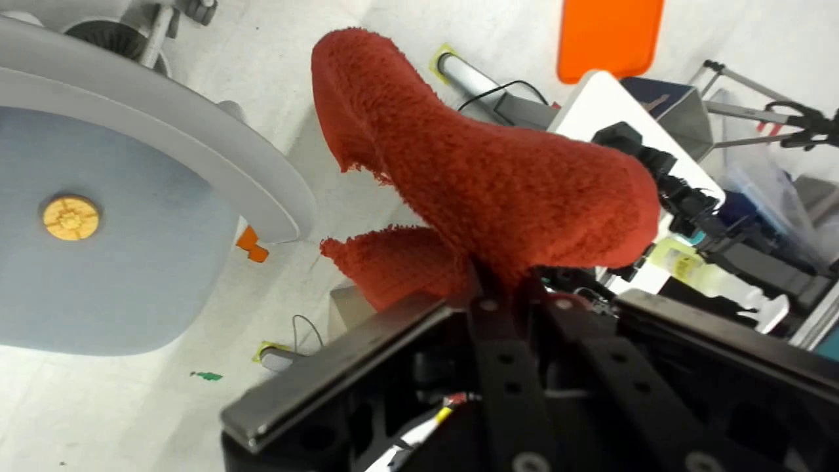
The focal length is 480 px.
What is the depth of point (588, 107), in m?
0.860
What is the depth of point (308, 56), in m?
1.216
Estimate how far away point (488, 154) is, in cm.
15.9
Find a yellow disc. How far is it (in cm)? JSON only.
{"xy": [71, 218], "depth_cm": 76.1}
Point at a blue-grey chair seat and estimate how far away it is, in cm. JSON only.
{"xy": [132, 288], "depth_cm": 85.0}
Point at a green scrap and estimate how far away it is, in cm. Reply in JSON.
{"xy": [208, 375], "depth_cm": 148.9}
